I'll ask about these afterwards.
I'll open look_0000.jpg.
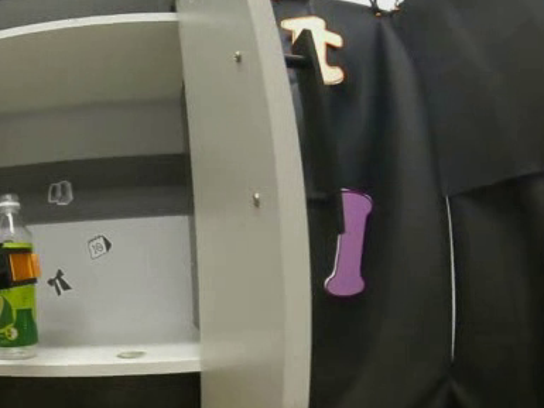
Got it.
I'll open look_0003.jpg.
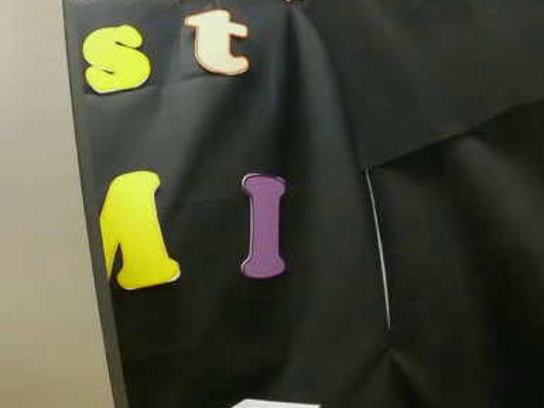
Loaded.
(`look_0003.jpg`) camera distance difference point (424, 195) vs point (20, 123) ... 23.2 inches
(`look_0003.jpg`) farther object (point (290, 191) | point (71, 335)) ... point (290, 191)
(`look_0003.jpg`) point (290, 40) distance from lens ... 46.9 inches
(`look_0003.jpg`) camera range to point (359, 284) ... 43.0 inches
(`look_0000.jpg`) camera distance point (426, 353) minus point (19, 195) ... 14.0 inches
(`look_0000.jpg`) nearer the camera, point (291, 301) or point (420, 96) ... point (291, 301)
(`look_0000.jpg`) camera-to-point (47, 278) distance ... 26.0 inches
